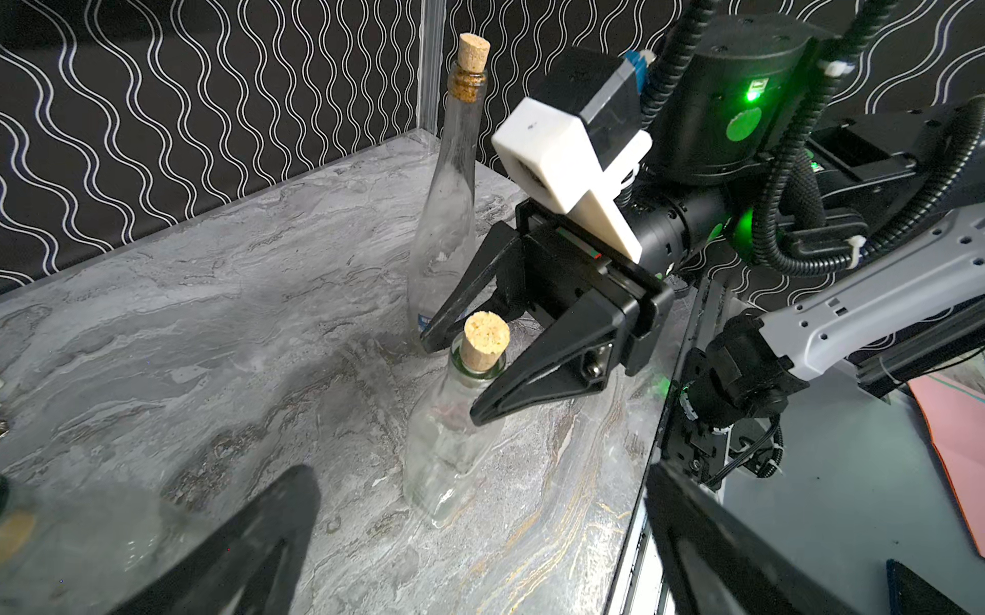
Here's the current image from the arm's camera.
Prompt: How far ahead of the fingertips is the bottle at (442, 250), measured along the gripper's pointing direction? Roughly is fine.
Response: About 26 cm.

Prompt: What is the projected distance from the fingertips to the cork at (487, 331) along the approach direction? Roughly is fine.
Response: About 7 cm.

Prompt: Which side of the fingers is the bottle at (442, 250) on, and how far over? Roughly is fine.
Response: Left: 4 cm.

